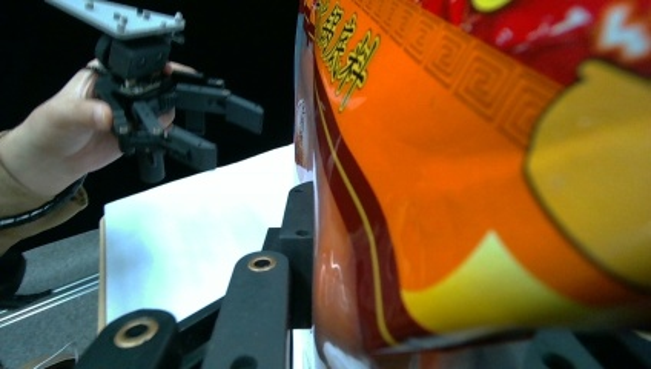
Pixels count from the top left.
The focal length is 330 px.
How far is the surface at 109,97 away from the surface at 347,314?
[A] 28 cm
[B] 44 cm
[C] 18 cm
A
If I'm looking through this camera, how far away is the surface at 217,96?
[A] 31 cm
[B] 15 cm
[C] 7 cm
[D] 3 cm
A
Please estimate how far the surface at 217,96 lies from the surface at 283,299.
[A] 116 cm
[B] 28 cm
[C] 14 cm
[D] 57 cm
B
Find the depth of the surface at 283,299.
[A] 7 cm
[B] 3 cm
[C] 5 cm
A
